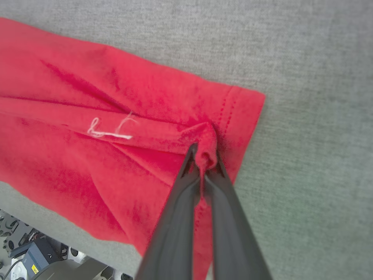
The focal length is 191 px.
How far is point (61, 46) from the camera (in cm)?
12.6
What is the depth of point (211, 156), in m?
0.09
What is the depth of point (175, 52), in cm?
11.1
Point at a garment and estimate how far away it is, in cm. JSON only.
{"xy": [68, 128], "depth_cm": 12.2}
